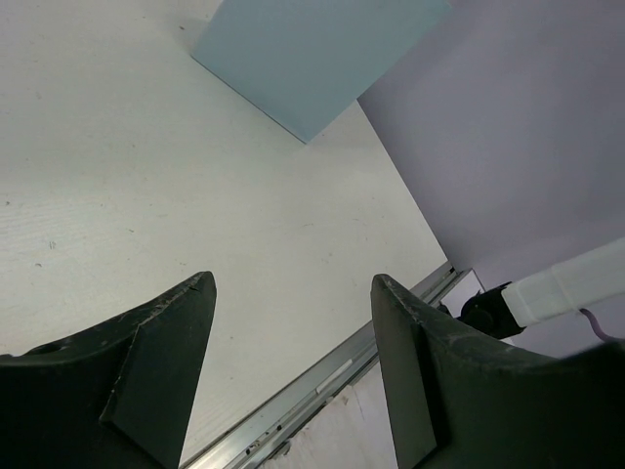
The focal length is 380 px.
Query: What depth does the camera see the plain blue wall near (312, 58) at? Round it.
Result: The plain blue wall near (312, 58) sits about 49 centimetres away.
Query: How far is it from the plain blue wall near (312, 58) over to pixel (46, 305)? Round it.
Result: It comes to 40 centimetres.
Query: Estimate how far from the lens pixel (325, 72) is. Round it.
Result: 50 centimetres, roughly.
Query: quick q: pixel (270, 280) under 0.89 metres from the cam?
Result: Yes.
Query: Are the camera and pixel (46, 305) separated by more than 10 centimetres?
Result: Yes.
